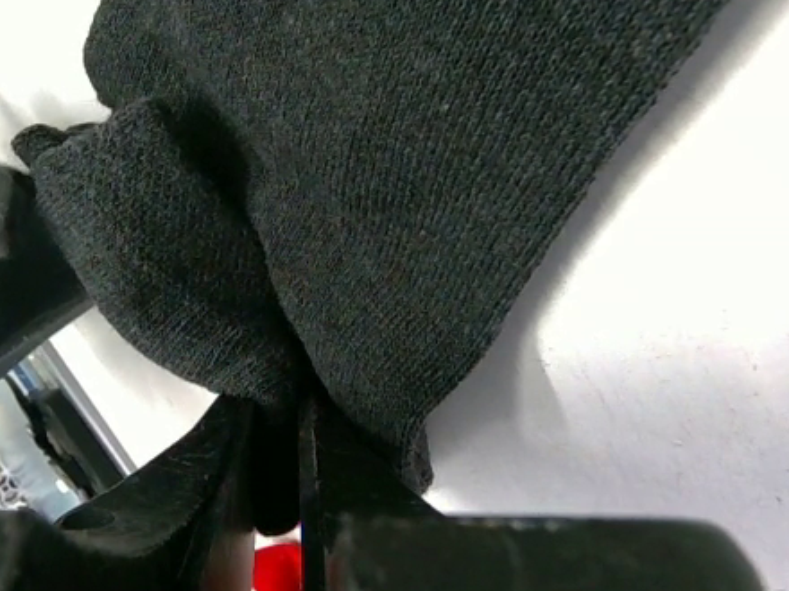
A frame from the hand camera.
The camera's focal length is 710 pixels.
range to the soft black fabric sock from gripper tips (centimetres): 8
